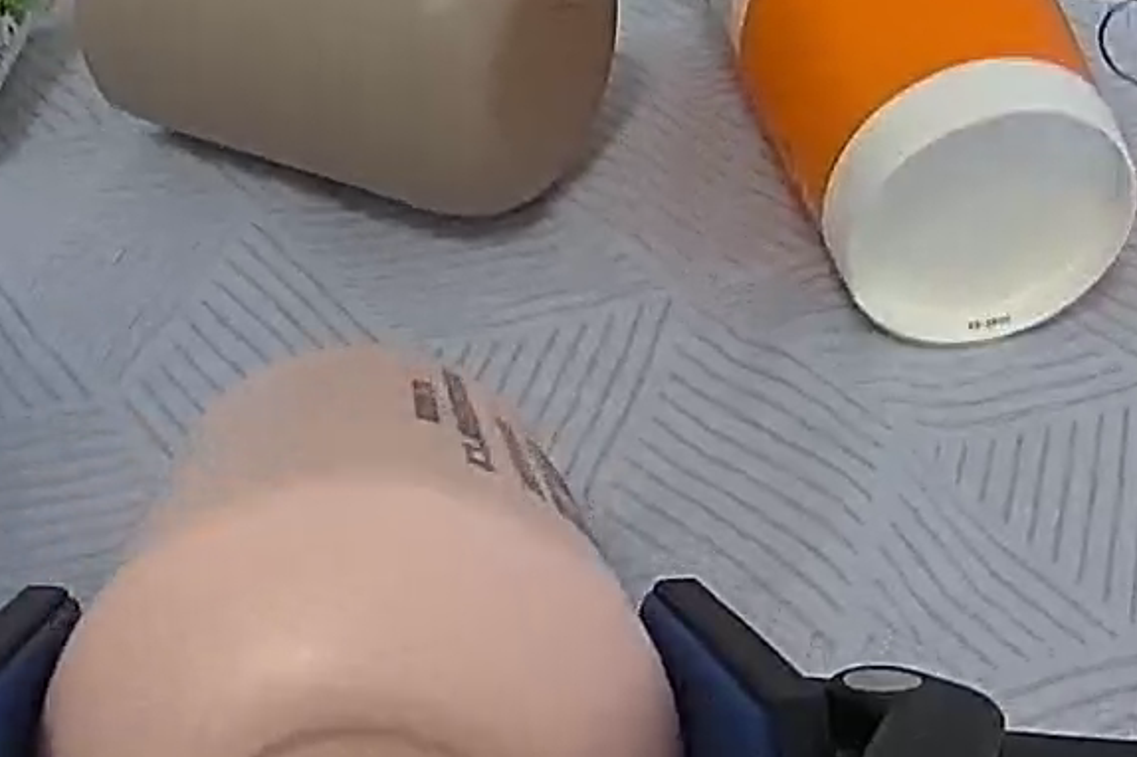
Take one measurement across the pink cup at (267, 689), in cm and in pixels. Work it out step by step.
Real size: about 5.0 cm
Endpoints: (52, 689), (666, 689)
Size in the image = 666 - 52 = 614 px
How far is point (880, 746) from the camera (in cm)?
8.9
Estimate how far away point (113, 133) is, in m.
0.38
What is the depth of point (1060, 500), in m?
0.24
